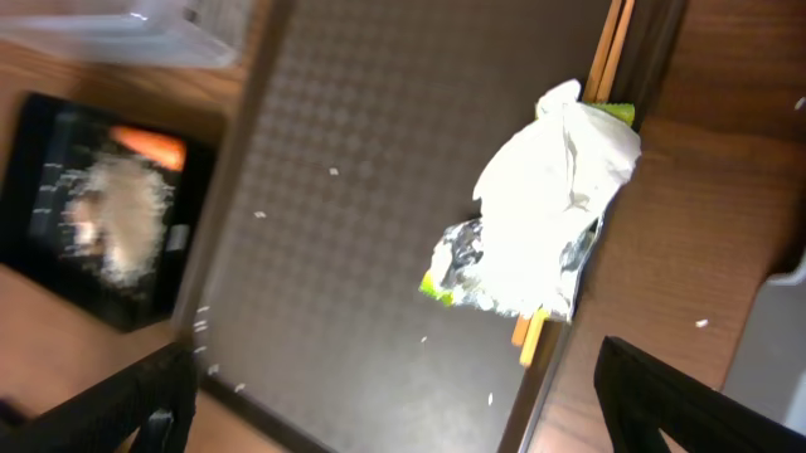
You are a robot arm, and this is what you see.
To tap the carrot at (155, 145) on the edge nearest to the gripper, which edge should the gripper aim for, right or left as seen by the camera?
right
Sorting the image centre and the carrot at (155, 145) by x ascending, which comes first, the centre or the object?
the object
